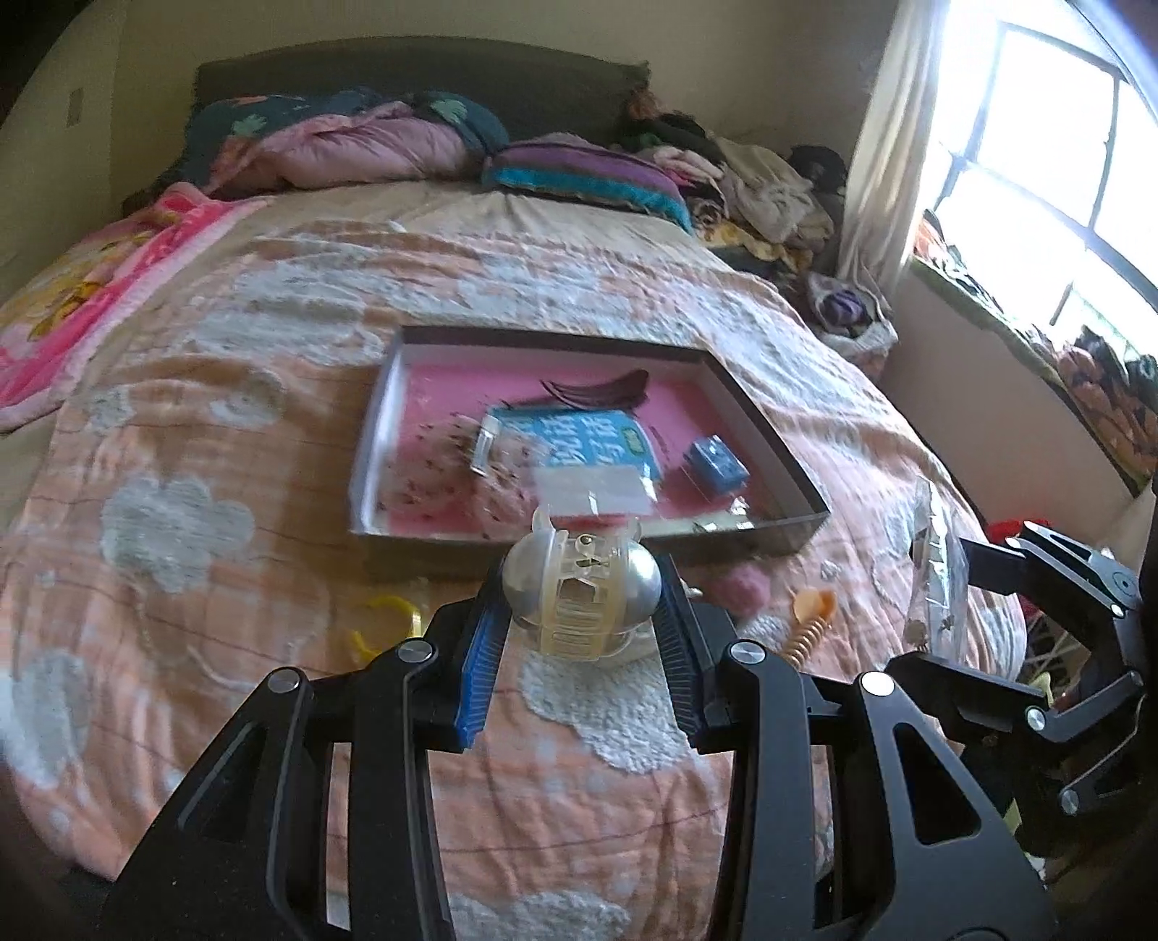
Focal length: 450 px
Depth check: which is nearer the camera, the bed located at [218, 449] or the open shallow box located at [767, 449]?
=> the bed
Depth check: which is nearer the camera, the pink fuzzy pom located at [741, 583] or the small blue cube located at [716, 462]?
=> the pink fuzzy pom
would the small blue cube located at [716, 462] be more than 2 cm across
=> yes
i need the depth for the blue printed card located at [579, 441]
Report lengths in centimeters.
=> 33.2 cm
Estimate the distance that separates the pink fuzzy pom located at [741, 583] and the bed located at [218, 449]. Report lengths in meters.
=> 0.365 m
